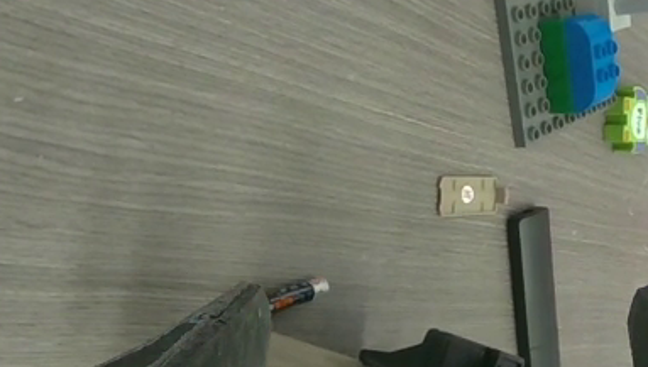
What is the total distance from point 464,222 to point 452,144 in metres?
0.050

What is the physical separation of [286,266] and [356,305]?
52 mm

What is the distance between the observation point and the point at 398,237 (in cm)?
41.7

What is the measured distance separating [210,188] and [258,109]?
0.044 m

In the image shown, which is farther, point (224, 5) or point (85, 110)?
point (224, 5)

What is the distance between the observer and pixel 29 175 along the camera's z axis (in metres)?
0.293

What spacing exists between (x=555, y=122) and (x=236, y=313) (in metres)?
0.414

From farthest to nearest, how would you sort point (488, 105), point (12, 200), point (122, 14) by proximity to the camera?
point (488, 105) → point (122, 14) → point (12, 200)

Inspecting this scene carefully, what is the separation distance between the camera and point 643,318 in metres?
0.127

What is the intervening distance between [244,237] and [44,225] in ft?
0.284

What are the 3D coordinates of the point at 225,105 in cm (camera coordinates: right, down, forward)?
(-4.2, -3.4, 34.3)

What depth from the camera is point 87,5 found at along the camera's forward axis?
0.303 metres

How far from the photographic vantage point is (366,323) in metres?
0.403

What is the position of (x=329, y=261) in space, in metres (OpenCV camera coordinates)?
(0.004, 0.040, 0.385)

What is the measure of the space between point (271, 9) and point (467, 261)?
0.664ft

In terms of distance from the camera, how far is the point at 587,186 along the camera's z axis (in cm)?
55.2

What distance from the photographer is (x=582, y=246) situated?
1.807 feet

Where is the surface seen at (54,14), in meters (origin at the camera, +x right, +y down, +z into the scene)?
(-0.096, -0.062, 0.296)

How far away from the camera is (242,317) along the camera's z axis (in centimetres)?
12.9

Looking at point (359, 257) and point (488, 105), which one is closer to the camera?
point (359, 257)

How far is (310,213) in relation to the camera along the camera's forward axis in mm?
376

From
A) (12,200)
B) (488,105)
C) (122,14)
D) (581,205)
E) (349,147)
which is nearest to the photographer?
(12,200)

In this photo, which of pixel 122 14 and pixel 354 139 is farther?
pixel 354 139
